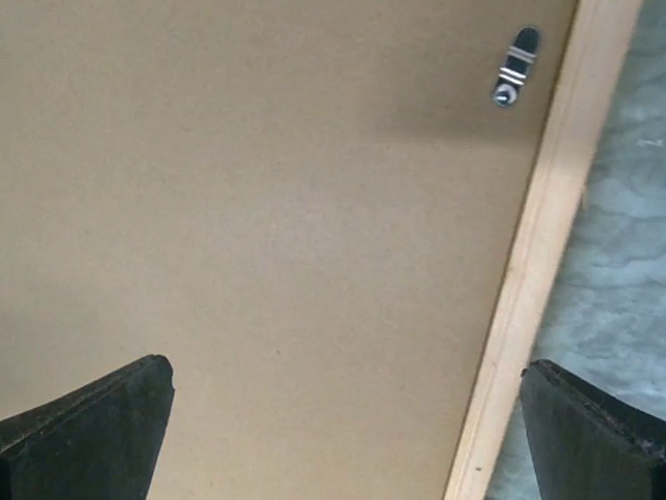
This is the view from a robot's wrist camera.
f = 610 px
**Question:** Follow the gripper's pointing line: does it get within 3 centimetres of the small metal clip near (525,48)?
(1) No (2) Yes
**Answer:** 1

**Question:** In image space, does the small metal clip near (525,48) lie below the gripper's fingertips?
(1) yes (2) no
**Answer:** 2

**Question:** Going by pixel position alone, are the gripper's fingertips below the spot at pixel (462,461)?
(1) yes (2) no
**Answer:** 2

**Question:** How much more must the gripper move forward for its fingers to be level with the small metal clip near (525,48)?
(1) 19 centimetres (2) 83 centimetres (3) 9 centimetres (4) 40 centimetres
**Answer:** 3

